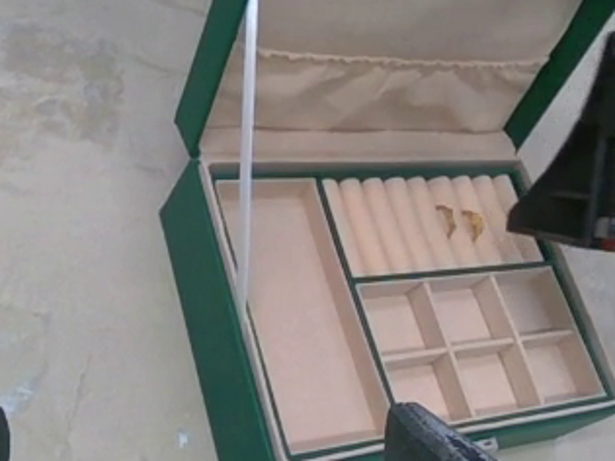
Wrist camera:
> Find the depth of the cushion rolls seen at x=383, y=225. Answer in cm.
47.9 cm
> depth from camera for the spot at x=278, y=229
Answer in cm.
45.8 cm
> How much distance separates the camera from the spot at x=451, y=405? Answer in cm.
45.1 cm
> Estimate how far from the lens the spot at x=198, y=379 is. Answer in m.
0.442 m
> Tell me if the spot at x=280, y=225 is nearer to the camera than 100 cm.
Yep
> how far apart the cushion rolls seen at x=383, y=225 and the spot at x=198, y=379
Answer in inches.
5.3 in
